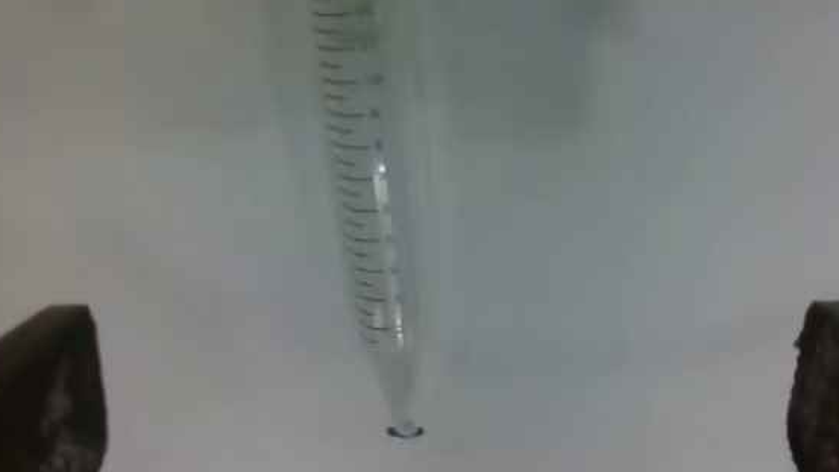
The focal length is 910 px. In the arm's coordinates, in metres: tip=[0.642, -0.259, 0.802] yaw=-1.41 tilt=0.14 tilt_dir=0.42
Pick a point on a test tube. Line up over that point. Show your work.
Test tube: pixel (358, 119)
Spot straight below the gripper: (446, 185)
Gap right in the picture ~ -0.019 m
Gap up in the picture ~ 0.015 m
Picture right, in the arm's axes = (cos(yaw), sin(yaw)) = (cos(-1.41), sin(-1.41)) = (0.160, -0.987)
Picture up, in the arm's axes = (-sin(yaw), cos(yaw)) = (0.987, 0.160)
Move = gap right * picture right + gap up * picture up = -0.019 * (0.160, -0.987) + 0.015 * (0.987, 0.160) = (0.012, 0.021) m
New position = tip + move = (0.642, -0.259) + (0.012, 0.021) = (0.654, -0.238) m
Distance to move = sqrt(0.012**2 + 0.021**2) = 0.024 m
Already lined up (within 0.02 m)? 0.024 >= 0.02, so no
